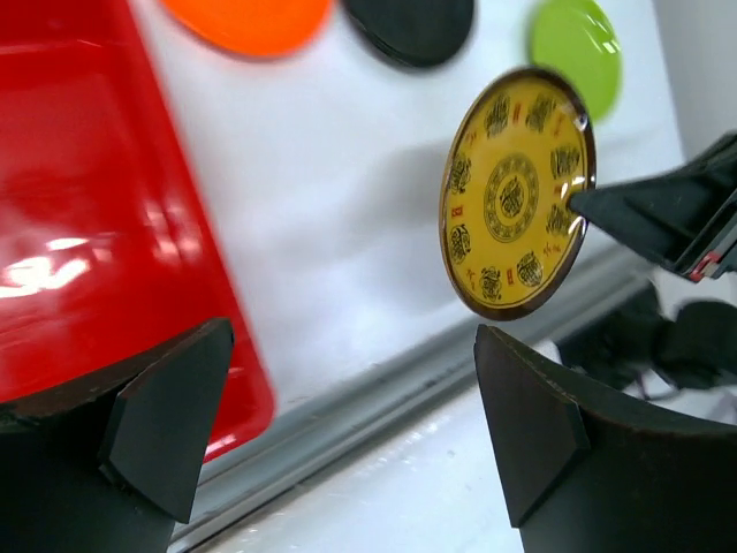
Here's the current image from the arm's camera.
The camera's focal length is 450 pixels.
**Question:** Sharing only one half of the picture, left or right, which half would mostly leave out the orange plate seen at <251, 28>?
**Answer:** Right.

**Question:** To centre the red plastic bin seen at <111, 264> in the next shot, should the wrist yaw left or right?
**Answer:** Left.

